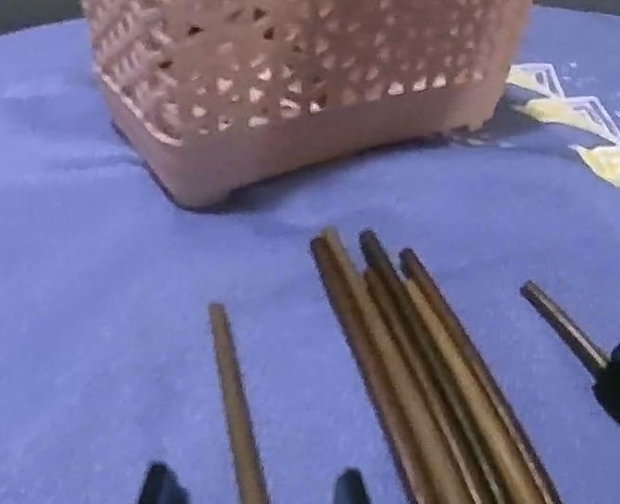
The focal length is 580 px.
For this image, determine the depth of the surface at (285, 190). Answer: I'd say 196 millimeters.
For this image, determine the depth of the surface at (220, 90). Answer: I'd say 162 millimeters.
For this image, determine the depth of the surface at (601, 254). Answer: I'd say 197 millimeters.
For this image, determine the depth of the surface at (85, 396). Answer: I'd say 134 millimeters.
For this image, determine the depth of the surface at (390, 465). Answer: I'd say 132 millimeters.
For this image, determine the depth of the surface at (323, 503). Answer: I'd say 123 millimeters.
